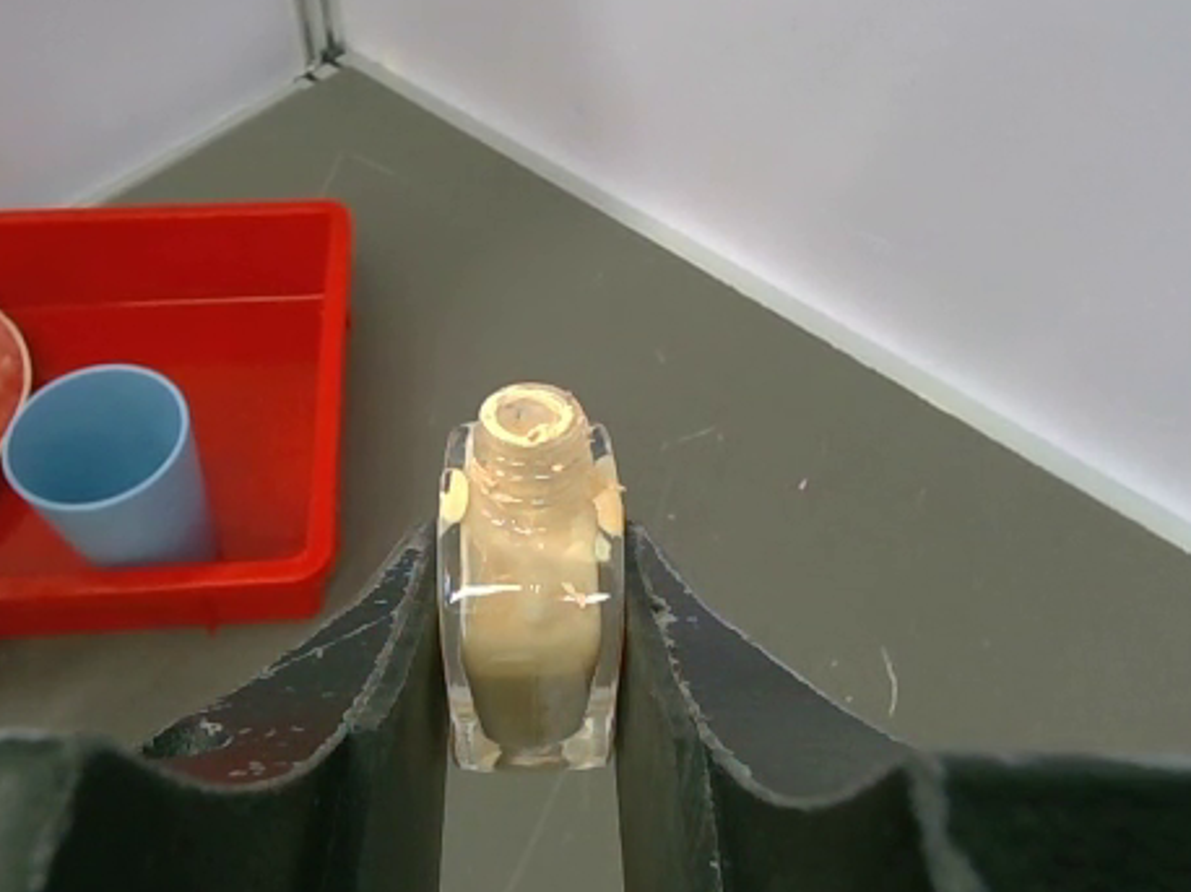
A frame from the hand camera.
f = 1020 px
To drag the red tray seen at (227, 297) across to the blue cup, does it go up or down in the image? down
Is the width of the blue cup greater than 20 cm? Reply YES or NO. NO
